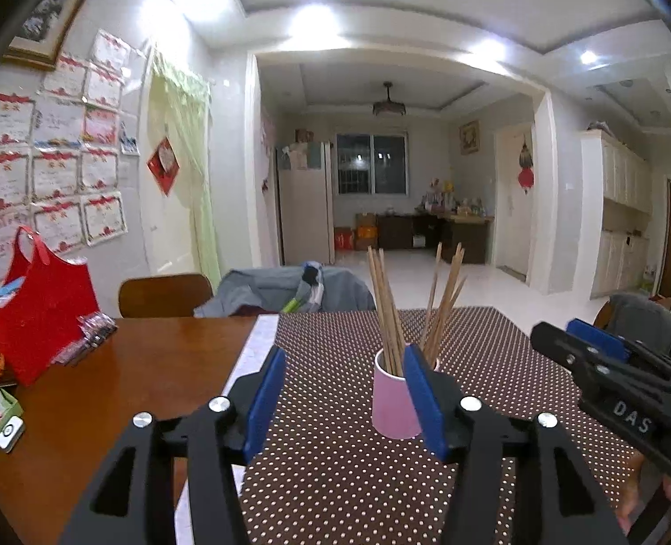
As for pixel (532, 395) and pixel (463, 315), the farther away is pixel (463, 315).
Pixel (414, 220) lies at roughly 458.5 cm from the camera.
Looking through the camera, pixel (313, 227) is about 373.6 cm away.
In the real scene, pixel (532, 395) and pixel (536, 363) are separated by 10.6 cm, point to point.
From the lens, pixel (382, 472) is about 25.6 cm away.
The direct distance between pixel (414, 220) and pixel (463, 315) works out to 420.9 cm.
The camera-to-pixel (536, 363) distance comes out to 41.0 cm.
